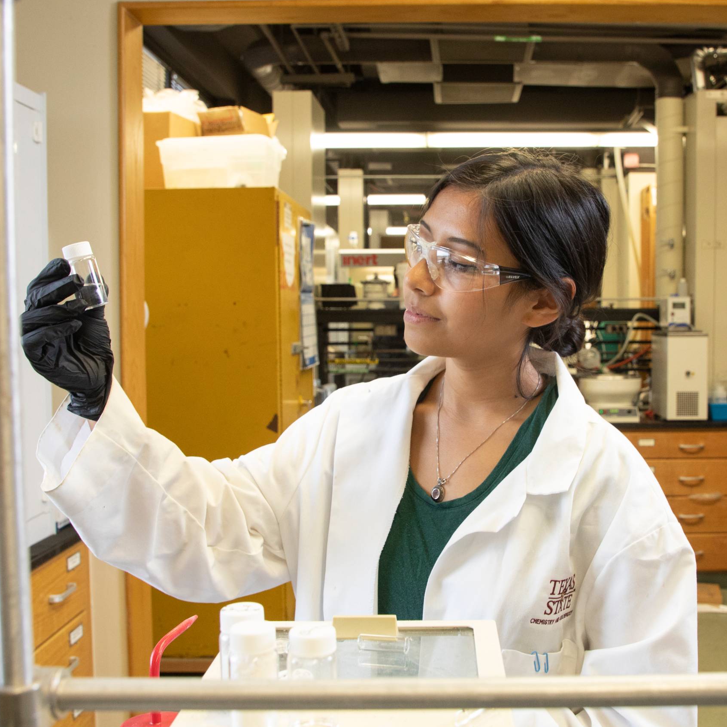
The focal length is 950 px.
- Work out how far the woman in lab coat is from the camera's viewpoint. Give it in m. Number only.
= 1.20
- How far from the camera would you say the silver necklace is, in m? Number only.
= 1.26
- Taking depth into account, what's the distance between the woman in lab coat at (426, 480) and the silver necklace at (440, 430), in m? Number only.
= 0.08
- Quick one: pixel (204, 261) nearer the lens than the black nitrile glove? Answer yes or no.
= no
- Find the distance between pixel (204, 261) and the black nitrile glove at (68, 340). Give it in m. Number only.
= 1.49
